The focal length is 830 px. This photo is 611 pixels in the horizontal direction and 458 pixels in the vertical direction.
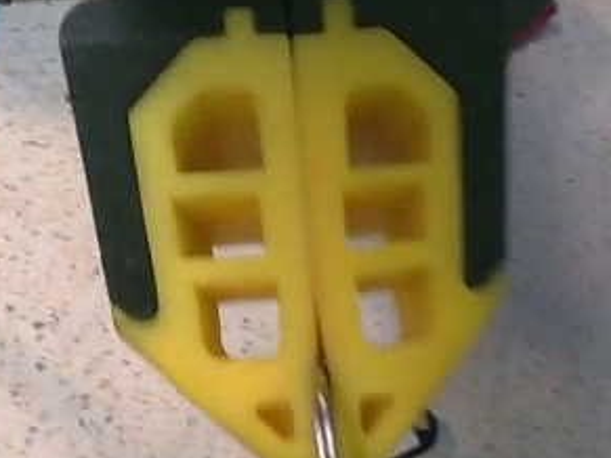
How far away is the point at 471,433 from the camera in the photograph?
33.1 centimetres

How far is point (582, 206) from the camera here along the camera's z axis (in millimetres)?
400

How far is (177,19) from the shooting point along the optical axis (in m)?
0.102

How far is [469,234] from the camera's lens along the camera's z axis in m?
0.107

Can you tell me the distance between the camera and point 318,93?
10.1 centimetres

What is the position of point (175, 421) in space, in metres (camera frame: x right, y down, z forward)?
(-0.048, 0.073, 0.311)

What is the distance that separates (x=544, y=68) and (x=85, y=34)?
379mm

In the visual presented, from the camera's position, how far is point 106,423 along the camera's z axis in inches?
12.04

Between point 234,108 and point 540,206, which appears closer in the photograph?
point 234,108

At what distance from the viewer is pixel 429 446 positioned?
0.324 m

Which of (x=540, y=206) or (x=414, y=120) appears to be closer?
(x=414, y=120)

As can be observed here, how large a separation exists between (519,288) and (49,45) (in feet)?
0.781

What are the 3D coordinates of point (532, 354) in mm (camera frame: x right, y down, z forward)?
(101, 55, 355)

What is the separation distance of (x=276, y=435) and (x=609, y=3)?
442 millimetres

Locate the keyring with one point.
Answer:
(330, 444)

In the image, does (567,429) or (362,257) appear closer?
(362,257)

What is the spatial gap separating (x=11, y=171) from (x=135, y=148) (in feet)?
0.875

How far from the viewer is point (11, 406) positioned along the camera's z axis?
30.3 centimetres
